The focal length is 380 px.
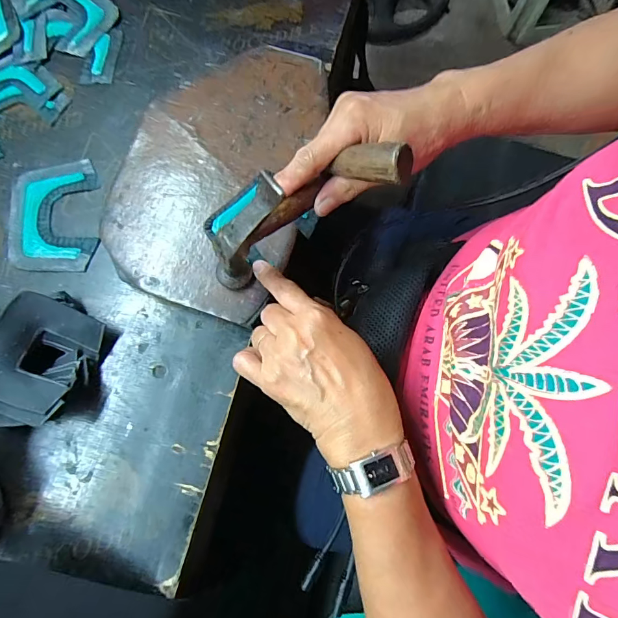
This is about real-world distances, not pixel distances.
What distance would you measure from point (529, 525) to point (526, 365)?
0.07m

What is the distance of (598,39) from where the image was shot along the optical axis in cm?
26.7

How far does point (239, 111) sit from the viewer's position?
36.6 centimetres

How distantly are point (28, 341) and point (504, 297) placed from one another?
34.1 cm

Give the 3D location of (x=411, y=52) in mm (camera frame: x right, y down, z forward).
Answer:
(357, -895, 1336)

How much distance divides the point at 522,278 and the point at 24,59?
1.677 ft

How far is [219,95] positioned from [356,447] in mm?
342

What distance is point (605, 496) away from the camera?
6.01 inches

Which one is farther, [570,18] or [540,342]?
[570,18]

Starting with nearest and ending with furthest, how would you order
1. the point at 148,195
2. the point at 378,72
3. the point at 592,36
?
the point at 592,36 < the point at 148,195 < the point at 378,72

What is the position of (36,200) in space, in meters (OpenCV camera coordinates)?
(-0.257, -0.102, 0.359)

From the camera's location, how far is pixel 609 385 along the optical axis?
165 millimetres

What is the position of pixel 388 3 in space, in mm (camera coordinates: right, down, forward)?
(268, -1028, 1287)

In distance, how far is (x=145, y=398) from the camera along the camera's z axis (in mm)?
318

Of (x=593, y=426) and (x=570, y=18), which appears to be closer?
(x=593, y=426)

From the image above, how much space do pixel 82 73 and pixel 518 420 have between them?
0.50m

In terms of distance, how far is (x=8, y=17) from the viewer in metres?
0.40

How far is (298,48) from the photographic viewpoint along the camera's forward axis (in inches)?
15.95

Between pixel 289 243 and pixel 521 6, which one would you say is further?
pixel 521 6

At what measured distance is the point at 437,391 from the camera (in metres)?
0.28

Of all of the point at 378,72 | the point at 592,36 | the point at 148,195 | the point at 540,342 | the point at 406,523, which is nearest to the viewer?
the point at 540,342

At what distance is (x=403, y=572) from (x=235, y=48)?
1.622 feet

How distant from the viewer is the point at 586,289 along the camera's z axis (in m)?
0.18
